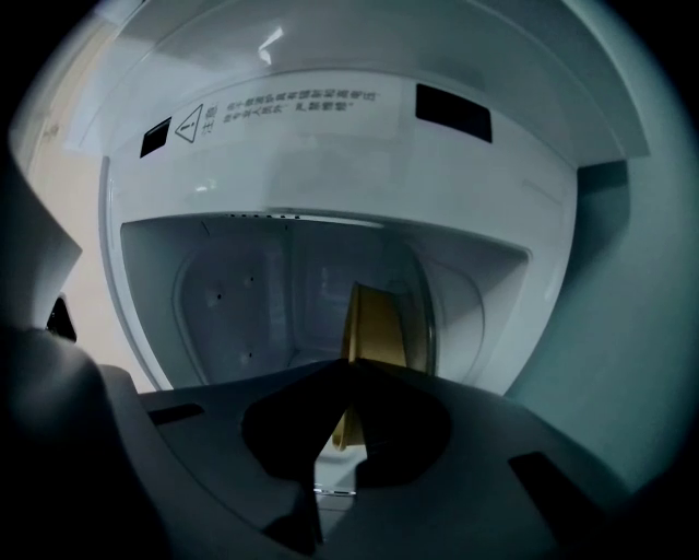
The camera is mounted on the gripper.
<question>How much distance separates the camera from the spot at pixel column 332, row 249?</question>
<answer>~0.307 m</answer>
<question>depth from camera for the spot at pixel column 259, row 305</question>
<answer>~0.252 m</answer>
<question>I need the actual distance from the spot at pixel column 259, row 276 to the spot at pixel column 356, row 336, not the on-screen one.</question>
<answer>~0.202 m</answer>
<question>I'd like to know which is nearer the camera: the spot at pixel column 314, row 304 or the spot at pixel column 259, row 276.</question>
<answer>the spot at pixel column 259, row 276</answer>
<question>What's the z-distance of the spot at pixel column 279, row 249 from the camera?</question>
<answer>~0.278 m</answer>
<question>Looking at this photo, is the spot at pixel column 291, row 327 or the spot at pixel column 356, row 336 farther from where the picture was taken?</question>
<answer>the spot at pixel column 291, row 327</answer>
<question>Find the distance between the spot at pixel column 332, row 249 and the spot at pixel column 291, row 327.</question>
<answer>~0.195 m</answer>
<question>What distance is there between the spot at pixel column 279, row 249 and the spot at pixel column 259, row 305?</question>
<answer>~0.102 m</answer>
